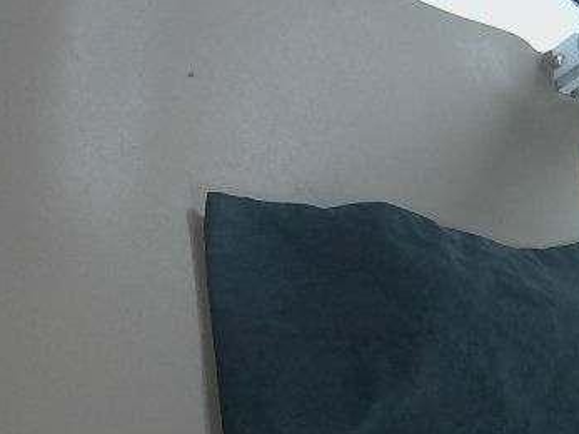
Next: the spot at <70, 319> or the spot at <241, 4>, which is closer to the camera?
[1] the spot at <70, 319>
[2] the spot at <241, 4>
-> 1
Looking at this photo, what's the depth of the spot at <384, 80>?
[1] 13.3 centimeters
[2] 47.3 centimeters
[3] 25.1 centimeters
[4] 7.1 centimeters
-> 2
What's the camera's distance to the spot at <319, 172>?
[1] 4.7 centimeters
[2] 9.8 centimeters
[3] 42.0 centimeters
[4] 20.3 centimeters
-> 3
Give the depth of the spot at <89, 301> relative to the camera.
[1] 123.9 centimeters
[2] 63.5 centimeters
[3] 32.5 centimeters
[4] 241.9 centimeters
-> 3
the spot at <306, 172> further from lens than the spot at <561, 45>
[1] No
[2] Yes
-> 1
how far the spot at <306, 172> from the spot at <561, 45>
[1] 75.6 centimeters
[2] 137.2 centimeters
[3] 23.0 centimeters
[4] 41.7 centimeters
-> 3
